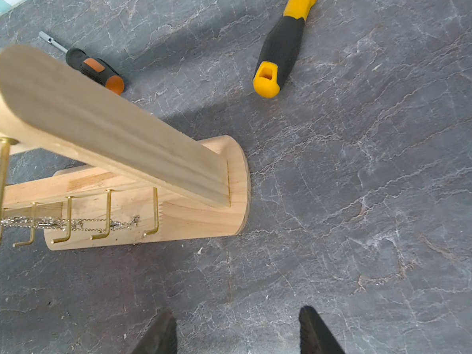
Suppose someone exchanges the positions of the yellow-handled screwdriver at (280, 49) and the upper-bar peg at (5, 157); where would the upper-bar peg sit relative to the yellow-handled screwdriver at (280, 49) in the photo, right or left?
right
Suppose the upper-bar peg gets bumped rightward in the photo. Does that move it toward the centre?
yes
Suppose someone stood far beyond both objects, looking straight back toward the camera. Which would be nearer to them, the yellow-handled screwdriver at (280, 49) or the upper-bar peg?
the yellow-handled screwdriver
Would it be wrong to say the orange-and-black screwdriver at (89, 66) is in the left half of the picture?
no
If a wiper moved rightward across the whole photo, which would it pass later, the orange-and-black screwdriver at (89, 66) or the yellow-handled screwdriver at (280, 49)?
the yellow-handled screwdriver
Imagine walking toward the camera from a point far beyond both objects along its line of sight. Which would you reach second, the orange-and-black screwdriver at (89, 66) or the upper-bar peg?
the upper-bar peg
